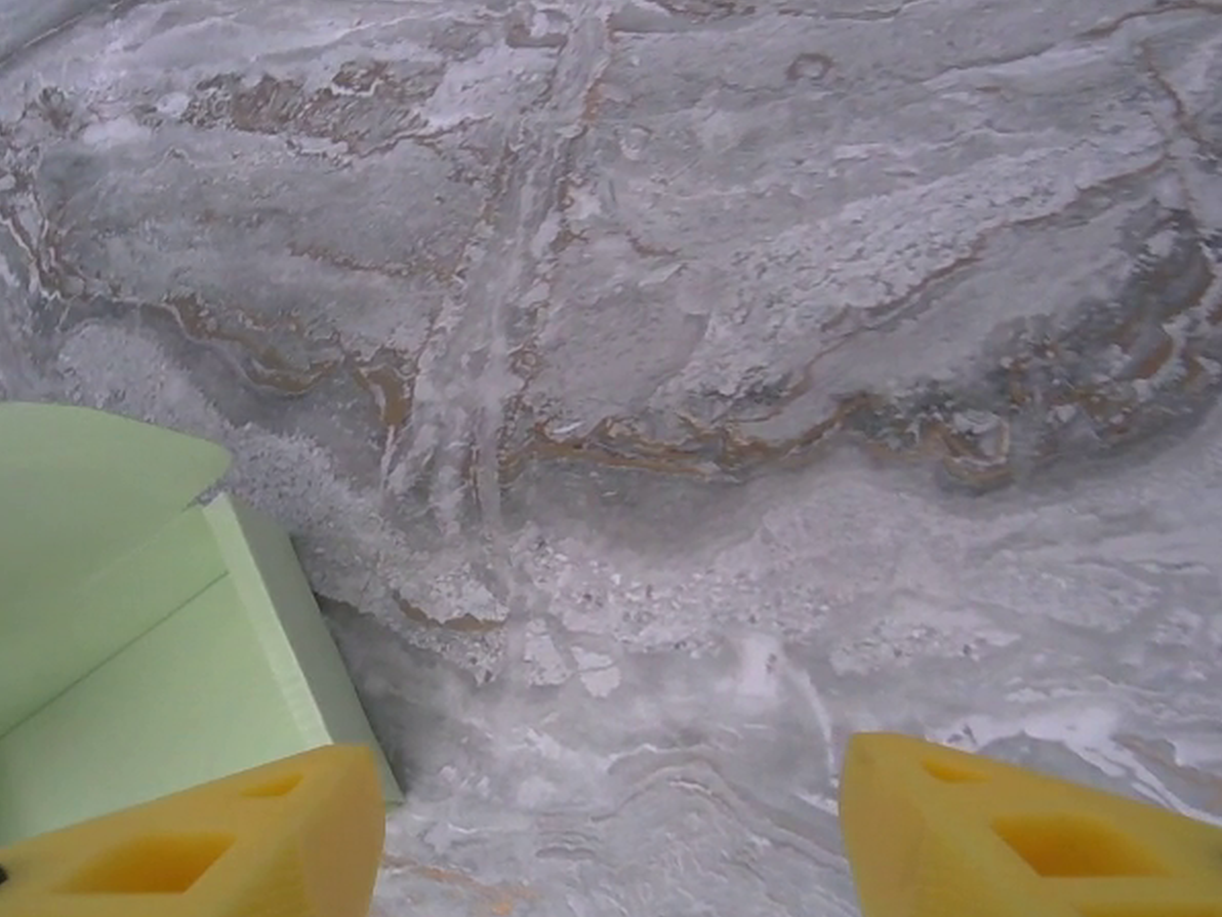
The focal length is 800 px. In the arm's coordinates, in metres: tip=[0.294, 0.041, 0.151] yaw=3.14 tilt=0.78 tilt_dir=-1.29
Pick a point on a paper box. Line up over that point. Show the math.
Paper box: at (130, 636)
Going straight down, the gripper lands at: (744, 743)
Error right in the picture ≈ -0.208 m
Error up in the picture ≈ 0.038 m
Picture right, in the arm's axes = (cos(yaw), sin(yaw)) = (cos(3.14), sin(3.14)) = (-1.000, 0.002)
Picture up, in the arm's axes = (-sin(yaw), cos(yaw)) = (-0.002, -1.000)
Move = error right × picture right + error up × picture up = -0.208 × (-1.000, 0.002) + 0.038 × (-0.002, -1.000) = (0.208, -0.038) m
Goal = tip + move = (0.294, 0.041) + (0.208, -0.038) = (0.502, 0.003) m
Distance to move = √(0.208² + (-0.038)²) = 0.211 m
Lined up before moving (within 0.02 m)? 0.211 ≥ 0.02, so no
